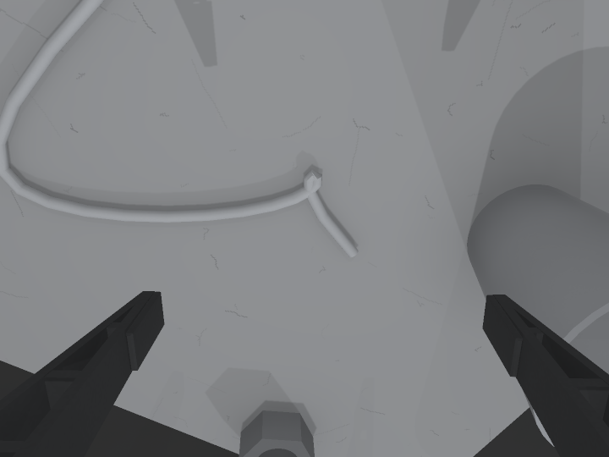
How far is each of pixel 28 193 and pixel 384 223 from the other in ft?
0.534

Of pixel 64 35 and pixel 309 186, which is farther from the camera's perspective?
pixel 309 186

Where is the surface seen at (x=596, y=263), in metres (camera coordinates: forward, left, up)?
(0.163, -0.095, -0.011)

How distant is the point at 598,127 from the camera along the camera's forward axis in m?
0.225

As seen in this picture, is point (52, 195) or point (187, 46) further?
point (52, 195)

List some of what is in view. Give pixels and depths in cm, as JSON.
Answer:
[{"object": "cup", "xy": [548, 264], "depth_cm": 17.7}, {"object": "nut", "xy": [277, 436], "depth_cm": 28.0}]

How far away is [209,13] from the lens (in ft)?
0.642

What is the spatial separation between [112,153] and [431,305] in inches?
6.93

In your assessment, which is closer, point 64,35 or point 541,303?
point 541,303

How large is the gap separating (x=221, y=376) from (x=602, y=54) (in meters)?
0.244

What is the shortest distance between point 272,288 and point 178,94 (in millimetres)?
105

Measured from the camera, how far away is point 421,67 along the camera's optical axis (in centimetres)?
20.9

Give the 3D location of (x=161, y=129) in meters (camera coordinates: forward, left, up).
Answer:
(0.216, 0.062, 0.043)

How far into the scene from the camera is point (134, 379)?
27.9 cm

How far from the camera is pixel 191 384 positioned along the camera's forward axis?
28.3 cm

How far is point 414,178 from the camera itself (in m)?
0.232

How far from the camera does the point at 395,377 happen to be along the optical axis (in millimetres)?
288

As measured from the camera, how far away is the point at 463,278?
25.9cm
